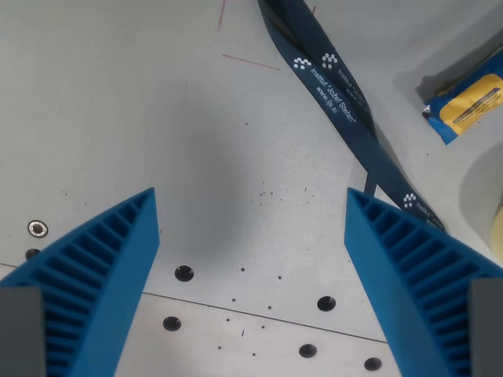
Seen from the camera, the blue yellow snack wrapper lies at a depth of 353mm.
